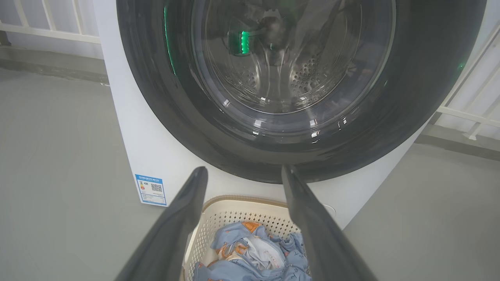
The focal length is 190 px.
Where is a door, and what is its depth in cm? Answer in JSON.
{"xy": [409, 97], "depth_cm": 27.1}
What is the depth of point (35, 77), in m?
1.026
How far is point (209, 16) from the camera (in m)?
0.279
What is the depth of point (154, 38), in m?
0.264
